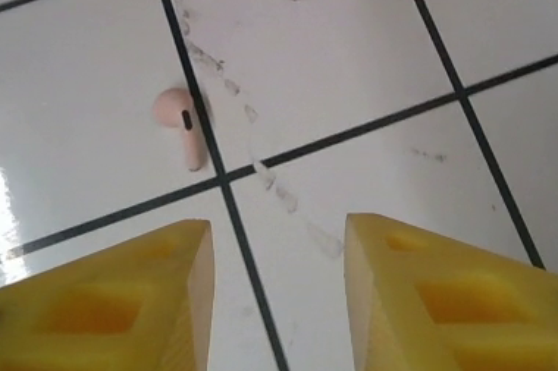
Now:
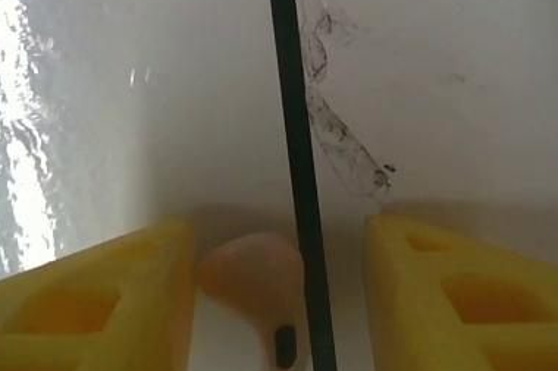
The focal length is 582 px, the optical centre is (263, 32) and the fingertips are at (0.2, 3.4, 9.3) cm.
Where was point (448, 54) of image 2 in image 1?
[233, 16]
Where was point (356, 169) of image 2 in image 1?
[208, 65]
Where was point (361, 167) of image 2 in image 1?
[211, 64]
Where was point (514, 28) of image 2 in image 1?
[254, 1]
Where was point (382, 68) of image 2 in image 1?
[210, 25]
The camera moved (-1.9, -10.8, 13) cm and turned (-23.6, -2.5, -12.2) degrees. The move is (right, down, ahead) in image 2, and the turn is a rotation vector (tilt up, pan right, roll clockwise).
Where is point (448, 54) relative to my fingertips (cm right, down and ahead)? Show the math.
Match in image 1: (233, 16)
Lens distortion: small
Without the rotation = (233, 16) rotated by (23.6, 2.5, 12.2) degrees = (289, -243)
Shift in y = -243 - 54 = -297 px
Pixels from centre = -243 - 32 = -275 px
Depth = (focal length * move down - pixels from centre * move ahead) / shift = (582 * (-10.8) - (-275) * 13) / (-297) = (-6285.6 - (-3575)) / (-297) = -2710.6 / (-297) = 9.1 cm
Right of the camera = (x - centre x) * depth / focal length = (448 - 263) * 9.1 / 582 = 2.9 cm
Down from the camera = (y - centre y) * depth / focal length = (54 - 32) * 9.1 / 582 = 0.3 cm
From the fingertips = (right, down, depth) - fingertips = (2.9, 0.3, 9.1) - (0.2, 3.4, 9.3) = (2.7, -3.1, -0.2) cm
Would closing now pinch that exact spot? no
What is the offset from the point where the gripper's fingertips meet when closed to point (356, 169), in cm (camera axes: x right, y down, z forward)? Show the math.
Match in image 1: (208, 65)
Lens distortion: small
Without the rotation = (208, 65) rotated by (23.6, 2.5, 12.2) degrees = (252, -193)
Shift in y = -193 - 169 = -362 px
Pixels from centre = -193 - 32 = -225 px
Depth = (focal length * move down - pixels from centre * move ahead) / shift = (582 * (-10.8) - (-225) * 13) / (-362) = (-6285.6 - (-2925)) / (-362) = -3360.6 / (-362) = 9.3 cm
Right of the camera = (x - centre x) * depth / focal length = (356 - 263) * 9.3 / 582 = 1.5 cm
Down from the camera = (y - centre y) * depth / focal length = (169 - 32) * 9.3 / 582 = 2.2 cm
From the fingertips = (right, down, depth) - fingertips = (1.5, 2.2, 9.3) - (0.2, 3.4, 9.3) = (1.3, -1.2, 0.0) cm
Would closing now pinch that exact spot? maybe
